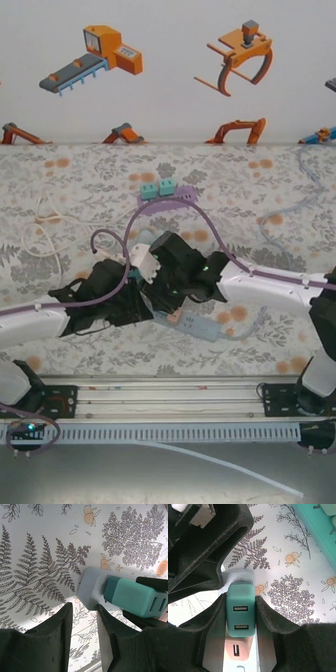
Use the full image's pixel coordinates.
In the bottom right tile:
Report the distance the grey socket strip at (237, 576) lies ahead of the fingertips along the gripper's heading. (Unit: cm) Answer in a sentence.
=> The fingertips would draw level with the grey socket strip at (237, 576) after a forward move of 3.1 centimeters.
